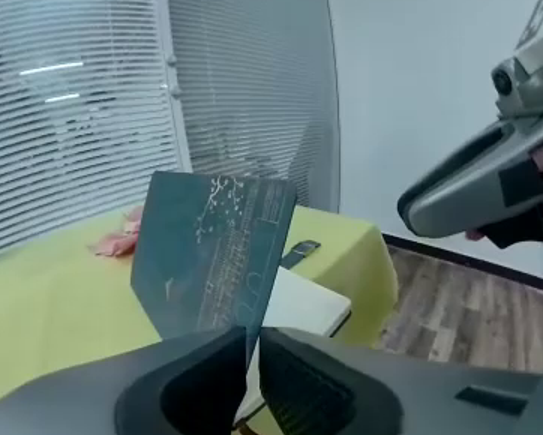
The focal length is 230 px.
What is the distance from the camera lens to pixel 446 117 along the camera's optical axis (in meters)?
1.11

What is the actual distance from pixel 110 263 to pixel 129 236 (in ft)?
0.18

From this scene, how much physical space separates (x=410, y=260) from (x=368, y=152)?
2.647ft

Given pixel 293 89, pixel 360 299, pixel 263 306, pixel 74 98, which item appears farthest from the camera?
pixel 293 89

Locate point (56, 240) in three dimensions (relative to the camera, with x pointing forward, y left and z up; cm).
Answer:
(39.3, 49.8, -5.5)

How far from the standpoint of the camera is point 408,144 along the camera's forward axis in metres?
1.28

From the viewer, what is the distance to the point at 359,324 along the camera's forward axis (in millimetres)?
338

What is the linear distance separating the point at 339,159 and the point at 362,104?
0.39m

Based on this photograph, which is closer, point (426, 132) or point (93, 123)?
point (93, 123)

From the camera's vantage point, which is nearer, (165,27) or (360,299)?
(360,299)

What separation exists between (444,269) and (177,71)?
6.016 feet

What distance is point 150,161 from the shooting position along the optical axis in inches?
24.45

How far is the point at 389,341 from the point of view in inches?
36.56

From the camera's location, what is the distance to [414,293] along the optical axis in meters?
1.19

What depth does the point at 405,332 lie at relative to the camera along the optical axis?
3.147ft

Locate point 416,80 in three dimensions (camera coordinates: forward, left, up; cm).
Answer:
(112.2, -87.8, 81.2)

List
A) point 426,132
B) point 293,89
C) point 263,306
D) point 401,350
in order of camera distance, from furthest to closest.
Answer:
point 426,132, point 293,89, point 401,350, point 263,306

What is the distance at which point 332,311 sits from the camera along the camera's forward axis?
7.17 inches

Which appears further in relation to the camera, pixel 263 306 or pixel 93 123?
pixel 93 123

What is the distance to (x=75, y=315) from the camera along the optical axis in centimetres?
19.3

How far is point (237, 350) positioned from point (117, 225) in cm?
49.6

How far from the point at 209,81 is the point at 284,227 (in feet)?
2.66

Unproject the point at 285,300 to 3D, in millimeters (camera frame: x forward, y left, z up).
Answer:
(199, -14, -76)
